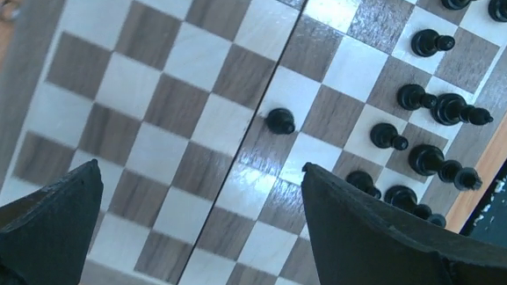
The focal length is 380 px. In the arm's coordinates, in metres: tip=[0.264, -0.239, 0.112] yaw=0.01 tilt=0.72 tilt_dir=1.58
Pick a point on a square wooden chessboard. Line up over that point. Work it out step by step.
Square wooden chessboard: pixel (233, 14)
Where the gripper would land: (201, 134)
Error right in the picture ~ 0.017 m
Error up in the picture ~ 0.069 m
Picture right, in the arm's axes = (cos(yaw), sin(yaw)) = (cos(0.01), sin(0.01)) = (1.000, 0.010)
Picture up, in the arm's axes = (-sin(yaw), cos(yaw)) = (-0.010, 1.000)
Move = error right * picture right + error up * picture up = 0.017 * (1.000, 0.010) + 0.069 * (-0.010, 1.000) = (0.016, 0.069) m
New position = tip + move = (0.264, -0.239) + (0.016, 0.069) = (0.280, -0.170) m
Distance to move = sqrt(0.016**2 + 0.069**2) = 0.071 m
Lined up already (within 0.02 m)? 0.071 >= 0.02, so no
